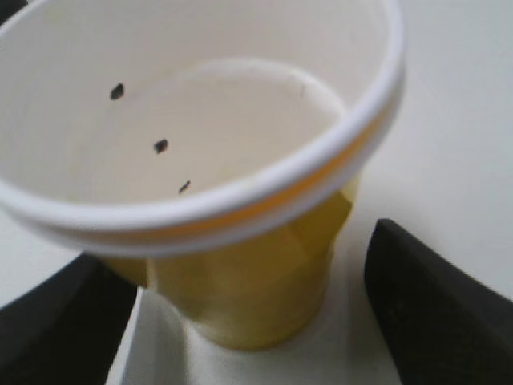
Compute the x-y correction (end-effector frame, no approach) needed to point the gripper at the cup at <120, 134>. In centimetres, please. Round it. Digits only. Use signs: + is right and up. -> -3, 4
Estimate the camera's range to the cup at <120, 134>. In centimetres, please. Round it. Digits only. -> 9
